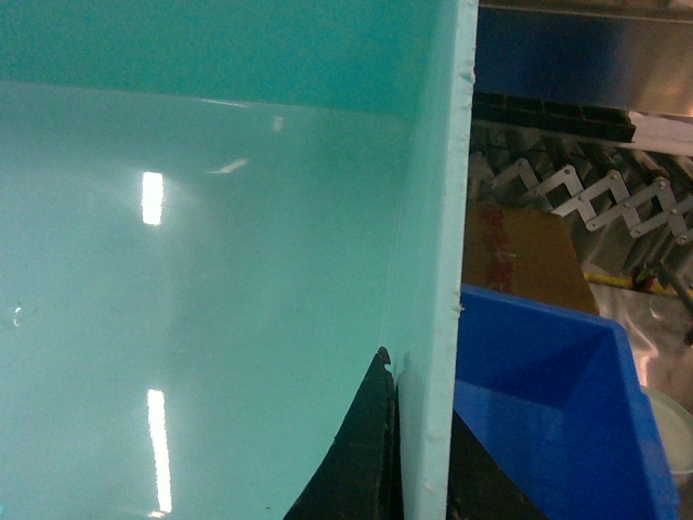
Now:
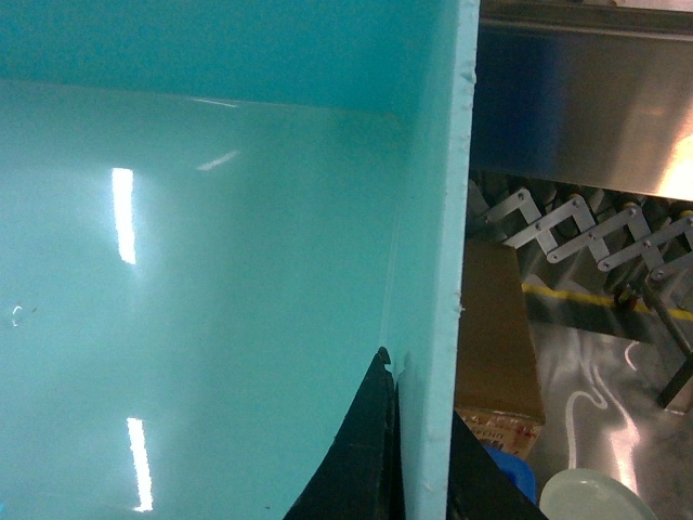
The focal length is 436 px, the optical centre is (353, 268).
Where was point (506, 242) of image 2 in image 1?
[553, 211]
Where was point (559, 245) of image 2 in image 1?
[597, 214]
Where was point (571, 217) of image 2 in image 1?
[608, 189]
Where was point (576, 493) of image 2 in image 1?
hidden
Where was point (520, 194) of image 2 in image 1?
[566, 170]
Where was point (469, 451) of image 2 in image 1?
on the gripper
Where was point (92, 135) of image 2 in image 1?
hidden
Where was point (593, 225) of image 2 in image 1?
[628, 197]
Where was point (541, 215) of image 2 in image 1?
[583, 188]
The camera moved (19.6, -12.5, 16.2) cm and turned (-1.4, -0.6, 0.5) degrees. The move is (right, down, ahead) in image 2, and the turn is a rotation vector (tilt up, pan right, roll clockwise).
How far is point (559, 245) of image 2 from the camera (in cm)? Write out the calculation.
Same point in image 1: (597, 214)
Lens distortion: small
Without the rotation = (597, 214) rotated by (1.4, 0.6, -0.5) degrees = (603, 201)
Shift in x = 603 - 559 = 44 px
Pixels from centre = 603 - 353 = 250 px
Depth = (focal length * move right - pixels from centre * move ahead) / shift = (436 * 19.6 - 250 * 16.2) / 44 = (8545.6 - 4050) / 44 = 4495.6 / 44 = 102.2 cm
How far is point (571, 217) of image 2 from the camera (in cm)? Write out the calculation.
Same point in image 1: (608, 189)
Lens distortion: small
Without the rotation = (608, 189) rotated by (1.4, 0.6, -0.5) degrees = (615, 175)
Shift in x = 615 - 571 = 44 px
Pixels from centre = 615 - 353 = 262 px
Depth = (focal length * move right - pixels from centre * move ahead) / shift = (436 * 19.6 - 262 * 16.2) / 44 = (8545.6 - 4244.4) / 44 = 4301.2 / 44 = 97.8 cm
